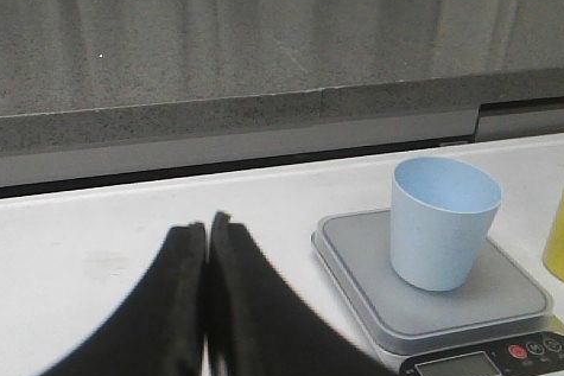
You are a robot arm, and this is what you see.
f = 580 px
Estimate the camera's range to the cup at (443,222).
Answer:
The camera is 40 cm from the cup at (443,222).
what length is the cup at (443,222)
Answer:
around 10 cm
